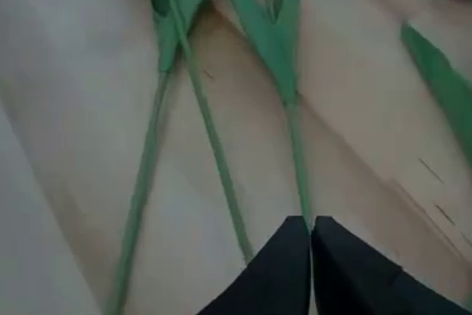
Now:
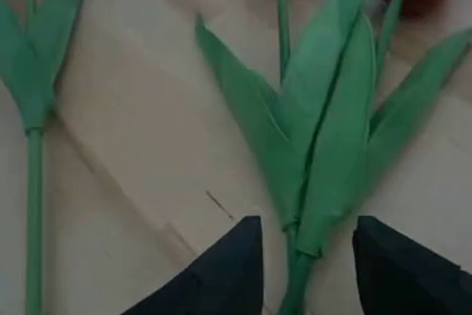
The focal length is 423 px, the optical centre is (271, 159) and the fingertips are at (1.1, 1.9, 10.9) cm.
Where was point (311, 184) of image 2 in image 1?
out of view
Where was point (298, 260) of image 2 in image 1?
out of view
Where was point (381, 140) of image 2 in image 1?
out of view
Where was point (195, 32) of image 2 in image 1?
[401, 31]
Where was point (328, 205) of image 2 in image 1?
out of view
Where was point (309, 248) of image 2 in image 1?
out of view
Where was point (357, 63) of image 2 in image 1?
out of view
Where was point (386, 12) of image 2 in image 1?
out of view
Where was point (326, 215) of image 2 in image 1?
out of view
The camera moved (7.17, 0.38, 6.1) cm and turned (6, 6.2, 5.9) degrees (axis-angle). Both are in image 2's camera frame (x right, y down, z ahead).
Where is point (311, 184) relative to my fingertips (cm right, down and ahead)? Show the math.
Match in image 1: out of view, so can't triangulate
Estimated depth ≈ 13.2 cm
Right of the camera = (x - centre x) · depth / focal length = (311 - 271) · 13.2 / 423 = 1.2 cm
Down from the camera = (y - centre y) · depth / focal length = (184 - 159) · 13.2 / 423 = 0.8 cm
From the fingertips = (right, down, depth) - fingertips = (1.2, 0.8, 13.2) - (1.1, 1.9, 10.9) = (0.1, -1.1, 2.3) cm
If I closed now, would that point be between the fingertips? no
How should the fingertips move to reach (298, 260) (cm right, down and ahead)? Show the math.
Match in image 1: out of view, so can't triangulate
Estimated depth ≈ 12.5 cm
Right of the camera = (x - centre x) · depth / focal length = (298 - 271) · 12.5 / 423 = 0.8 cm
Down from the camera = (y - centre y) · depth / focal length = (260 - 159) · 12.5 / 423 = 3.0 cm
From the fingertips = (right, down, depth) - fingertips = (0.8, 3.0, 12.5) - (1.1, 1.9, 10.9) = (-0.3, 1.1, 1.6) cm
If I closed now, would that point be between the fingertips? maybe
